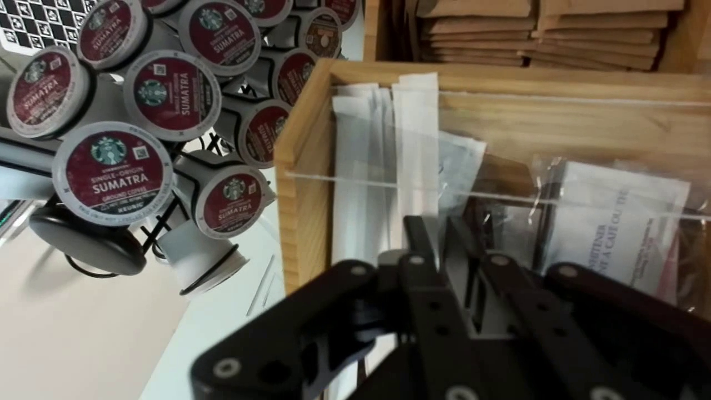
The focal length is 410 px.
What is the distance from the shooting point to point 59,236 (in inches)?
9.13

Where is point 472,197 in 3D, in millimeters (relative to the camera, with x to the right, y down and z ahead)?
(55, -2, 197)

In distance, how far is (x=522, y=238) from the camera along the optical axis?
180mm

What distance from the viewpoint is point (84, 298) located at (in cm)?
65.7

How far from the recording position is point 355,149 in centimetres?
17.3

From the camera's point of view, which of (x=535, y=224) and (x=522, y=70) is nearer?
(x=522, y=70)

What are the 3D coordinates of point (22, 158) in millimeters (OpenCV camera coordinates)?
(-186, -24, 225)

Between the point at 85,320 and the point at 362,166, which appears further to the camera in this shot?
the point at 85,320

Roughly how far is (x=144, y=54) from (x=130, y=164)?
81 mm

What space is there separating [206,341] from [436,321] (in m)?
0.583

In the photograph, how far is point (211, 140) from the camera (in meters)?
0.283

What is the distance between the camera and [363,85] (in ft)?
0.545

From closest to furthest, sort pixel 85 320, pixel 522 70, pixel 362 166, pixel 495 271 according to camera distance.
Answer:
pixel 495 271, pixel 522 70, pixel 362 166, pixel 85 320

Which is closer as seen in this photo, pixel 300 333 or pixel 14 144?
pixel 300 333

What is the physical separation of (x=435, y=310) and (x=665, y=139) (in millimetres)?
117

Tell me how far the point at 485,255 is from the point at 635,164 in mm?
79

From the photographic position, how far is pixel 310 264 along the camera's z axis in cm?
17.5

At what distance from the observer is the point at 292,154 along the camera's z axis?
144 millimetres

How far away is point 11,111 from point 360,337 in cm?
22.1

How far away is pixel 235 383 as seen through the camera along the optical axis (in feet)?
0.261

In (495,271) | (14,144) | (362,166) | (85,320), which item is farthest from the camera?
(85,320)

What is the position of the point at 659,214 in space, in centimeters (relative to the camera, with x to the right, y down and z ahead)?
(11.6, 0.5, 15.8)

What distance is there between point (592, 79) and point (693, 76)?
31mm
